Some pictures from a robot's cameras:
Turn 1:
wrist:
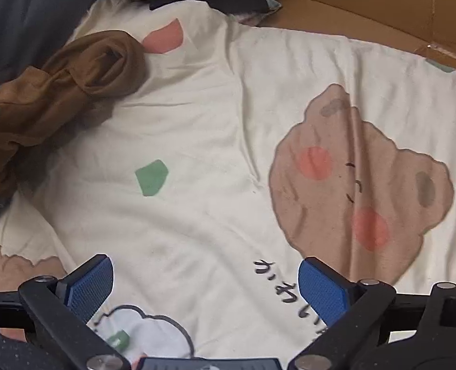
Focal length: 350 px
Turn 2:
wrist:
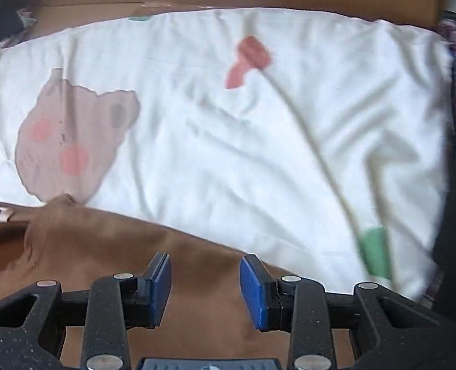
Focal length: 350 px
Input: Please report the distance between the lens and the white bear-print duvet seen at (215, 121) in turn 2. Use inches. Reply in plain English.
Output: The range from the camera to the white bear-print duvet seen at (215, 121) in turn 2 is 13.2 inches.
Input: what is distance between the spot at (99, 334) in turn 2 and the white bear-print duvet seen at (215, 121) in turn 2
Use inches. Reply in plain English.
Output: The actual distance between the spot at (99, 334) in turn 2 and the white bear-print duvet seen at (215, 121) in turn 2 is close to 11.3 inches.
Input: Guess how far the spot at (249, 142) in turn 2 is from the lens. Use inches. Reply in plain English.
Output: The estimated depth of the spot at (249, 142) in turn 2 from the camera is 12.4 inches.
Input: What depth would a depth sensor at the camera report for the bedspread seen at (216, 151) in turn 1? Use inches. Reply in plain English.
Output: Seen from the camera, the bedspread seen at (216, 151) in turn 1 lies at a depth of 15.2 inches.
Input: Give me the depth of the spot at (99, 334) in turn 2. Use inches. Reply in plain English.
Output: The range from the camera to the spot at (99, 334) in turn 2 is 2.5 inches.
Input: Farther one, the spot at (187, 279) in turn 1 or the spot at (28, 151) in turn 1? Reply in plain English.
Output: Of the pair the spot at (187, 279) in turn 1 and the spot at (28, 151) in turn 1, the one farther out is the spot at (28, 151) in turn 1.
